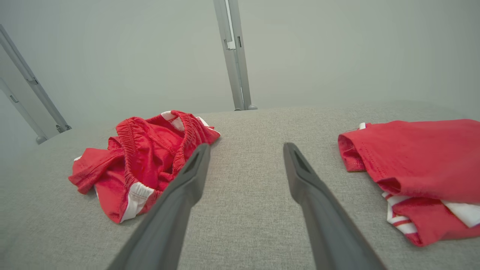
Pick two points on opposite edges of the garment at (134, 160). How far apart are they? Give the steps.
Actual span ~ 16.0 cm
Edges: (98, 198), (182, 112)
Span in pixels = sqrt((182 - 98)**2 + (198 - 112)**2) = 120 px
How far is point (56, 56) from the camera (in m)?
0.759
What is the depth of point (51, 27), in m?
0.686
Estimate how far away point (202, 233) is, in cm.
19.9
